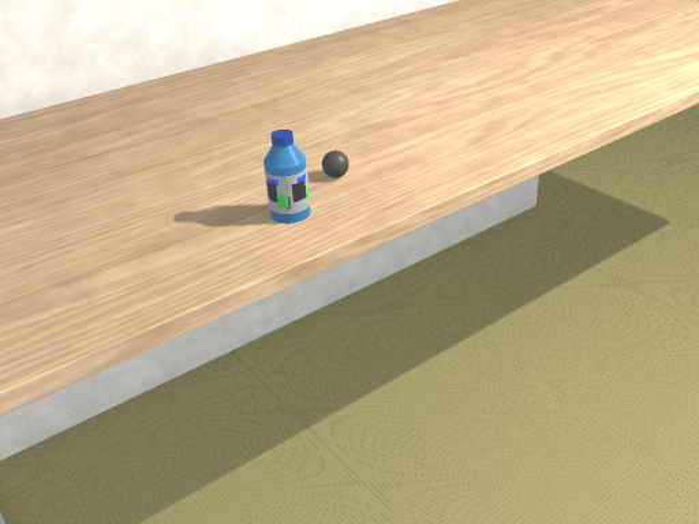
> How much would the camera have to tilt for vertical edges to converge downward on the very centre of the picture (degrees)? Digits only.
57
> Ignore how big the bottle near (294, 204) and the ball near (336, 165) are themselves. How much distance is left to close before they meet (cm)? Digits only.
8.0
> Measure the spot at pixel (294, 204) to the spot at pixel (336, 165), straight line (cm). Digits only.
13.4
